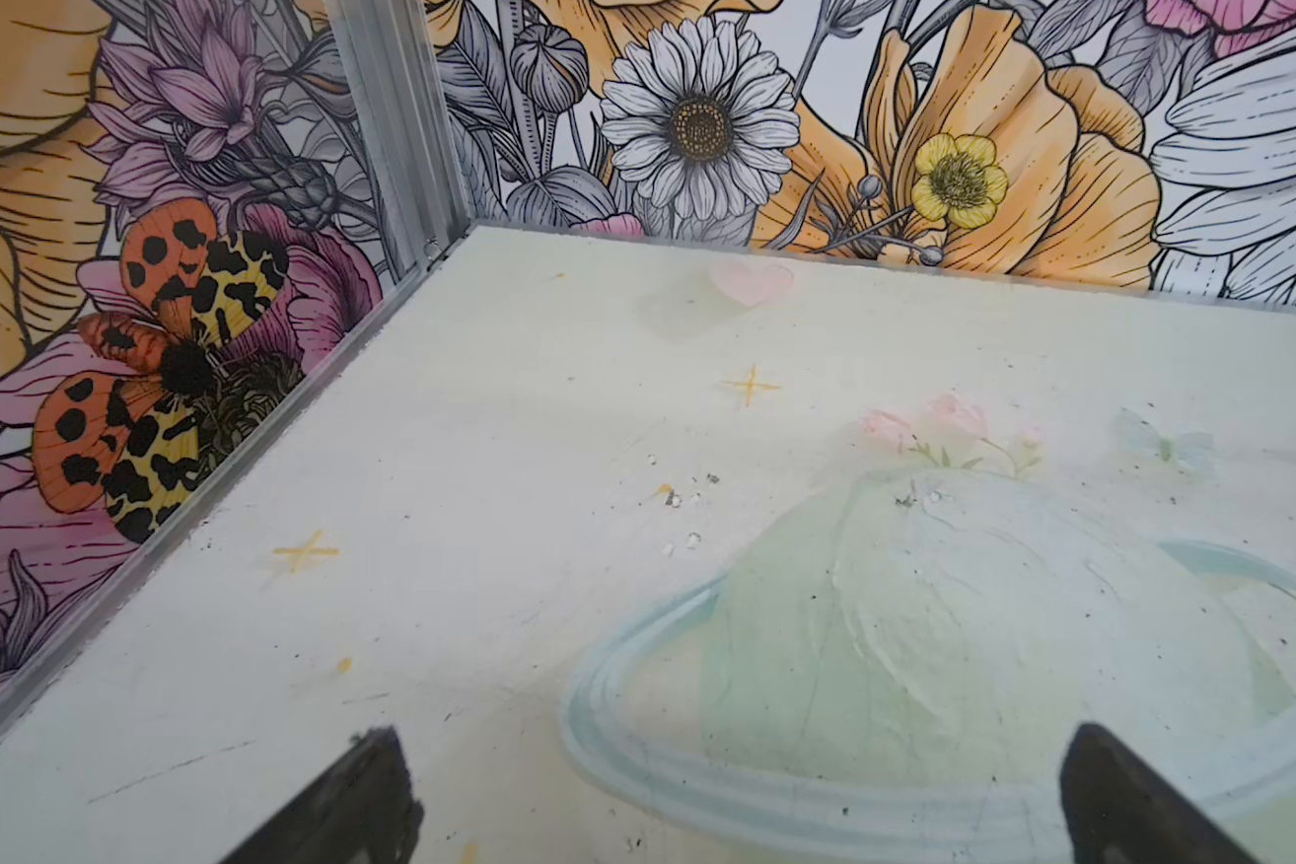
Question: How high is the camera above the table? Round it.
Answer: 21 centimetres

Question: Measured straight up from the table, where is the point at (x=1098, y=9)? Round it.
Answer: 14 centimetres

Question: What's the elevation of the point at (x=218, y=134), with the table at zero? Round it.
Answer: 9 centimetres

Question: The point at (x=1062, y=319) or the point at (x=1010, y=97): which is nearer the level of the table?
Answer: the point at (x=1062, y=319)

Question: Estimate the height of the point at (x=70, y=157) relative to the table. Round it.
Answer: 11 centimetres

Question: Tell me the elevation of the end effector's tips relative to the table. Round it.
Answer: 11 centimetres

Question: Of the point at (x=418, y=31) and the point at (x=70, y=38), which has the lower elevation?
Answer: the point at (x=418, y=31)

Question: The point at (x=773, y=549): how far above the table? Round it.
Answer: 0 centimetres

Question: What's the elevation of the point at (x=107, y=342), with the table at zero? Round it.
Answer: 4 centimetres

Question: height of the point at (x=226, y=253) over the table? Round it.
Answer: 4 centimetres

